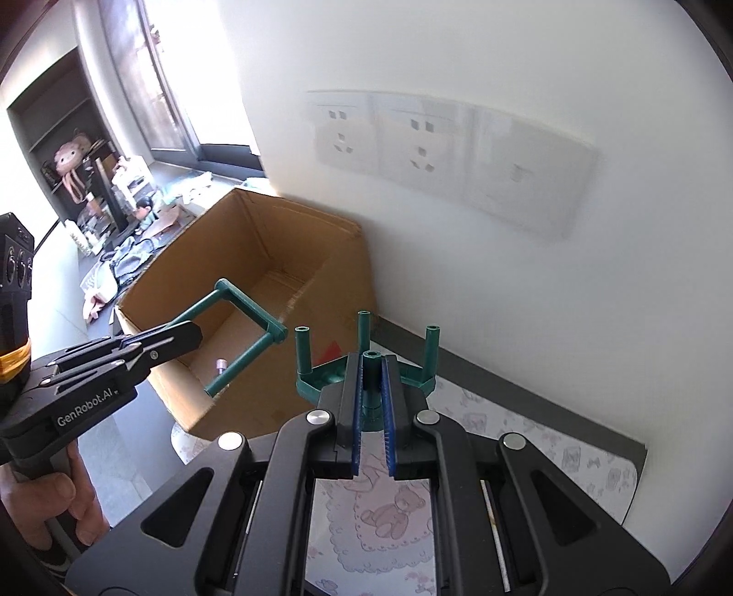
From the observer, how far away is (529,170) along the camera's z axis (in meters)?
0.17

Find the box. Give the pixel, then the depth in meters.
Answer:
(339, 284), 0.320 meters

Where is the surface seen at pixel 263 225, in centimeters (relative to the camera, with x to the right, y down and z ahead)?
(-17.5, -12.6, 44.0)

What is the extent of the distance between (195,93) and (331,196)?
29.02 inches

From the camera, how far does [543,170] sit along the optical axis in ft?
0.52

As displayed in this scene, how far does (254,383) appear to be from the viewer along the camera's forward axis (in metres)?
0.24

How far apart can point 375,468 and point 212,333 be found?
0.37 metres

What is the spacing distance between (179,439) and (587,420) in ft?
2.31

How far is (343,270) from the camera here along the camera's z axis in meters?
0.32

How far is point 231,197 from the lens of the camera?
1.312 ft

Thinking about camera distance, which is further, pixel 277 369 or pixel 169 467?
pixel 169 467

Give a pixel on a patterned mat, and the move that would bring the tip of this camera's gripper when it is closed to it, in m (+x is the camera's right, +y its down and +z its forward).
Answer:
(550,436), offset (0.282, 0.173, 0.202)

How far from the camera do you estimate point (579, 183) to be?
0.479 ft

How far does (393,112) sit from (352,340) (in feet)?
0.99

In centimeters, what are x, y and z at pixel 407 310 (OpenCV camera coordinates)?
(6.0, 1.5, 41.9)

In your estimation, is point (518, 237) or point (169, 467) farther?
point (169, 467)

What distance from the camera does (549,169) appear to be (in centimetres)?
15.4

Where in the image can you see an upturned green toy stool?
(367, 372)

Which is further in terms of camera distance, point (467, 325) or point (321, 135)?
point (467, 325)

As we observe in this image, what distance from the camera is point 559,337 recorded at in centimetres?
27.5
